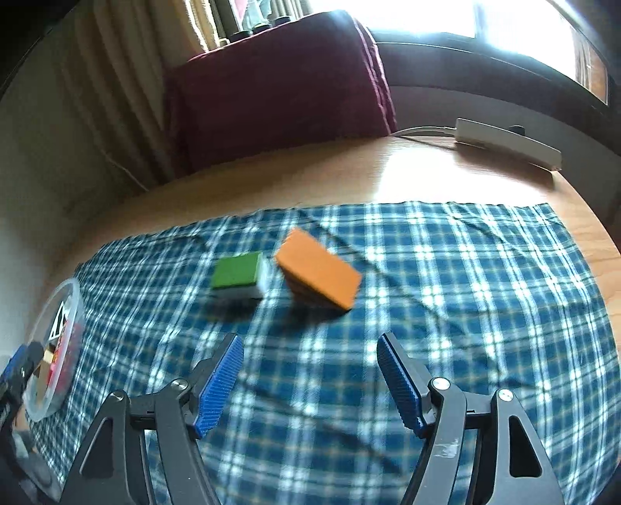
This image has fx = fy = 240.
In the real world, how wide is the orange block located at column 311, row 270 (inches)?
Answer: 1.4 in
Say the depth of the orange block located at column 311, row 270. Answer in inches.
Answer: 5.7 in
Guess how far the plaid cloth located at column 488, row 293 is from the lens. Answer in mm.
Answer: 133 mm
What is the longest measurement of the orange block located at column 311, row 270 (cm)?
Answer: 5.9 cm
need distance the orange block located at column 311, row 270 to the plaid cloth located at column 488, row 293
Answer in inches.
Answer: 4.9 in
